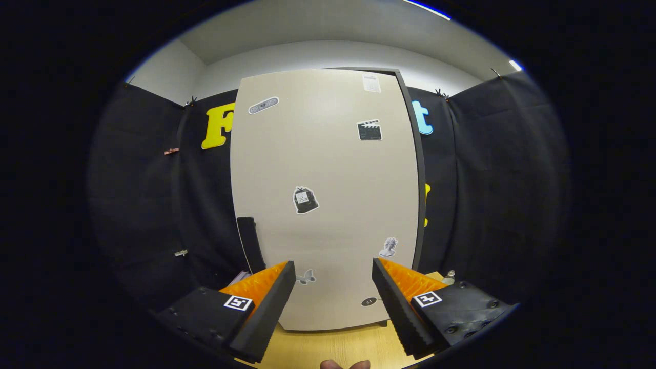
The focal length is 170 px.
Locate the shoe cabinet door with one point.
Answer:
(328, 200)

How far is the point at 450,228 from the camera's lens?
0.859 metres

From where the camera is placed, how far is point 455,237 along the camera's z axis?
2.707 ft

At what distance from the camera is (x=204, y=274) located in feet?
2.178

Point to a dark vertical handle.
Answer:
[250,243]

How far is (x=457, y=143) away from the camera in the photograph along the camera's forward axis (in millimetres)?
805

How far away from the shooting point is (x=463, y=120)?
73.0 cm

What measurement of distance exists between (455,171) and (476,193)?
21.4 centimetres

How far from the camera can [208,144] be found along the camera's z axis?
667 mm

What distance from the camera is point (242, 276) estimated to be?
19.07 inches

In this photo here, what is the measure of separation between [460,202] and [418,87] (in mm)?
903

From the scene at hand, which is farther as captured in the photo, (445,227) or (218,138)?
(445,227)

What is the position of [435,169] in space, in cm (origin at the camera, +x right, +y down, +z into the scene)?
(58.8, -13.9, 82.6)

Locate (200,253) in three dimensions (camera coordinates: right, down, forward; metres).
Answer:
(-0.761, 0.412, 0.681)

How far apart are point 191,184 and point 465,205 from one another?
1.574 metres

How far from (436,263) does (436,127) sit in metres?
1.004

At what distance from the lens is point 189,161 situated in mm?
659
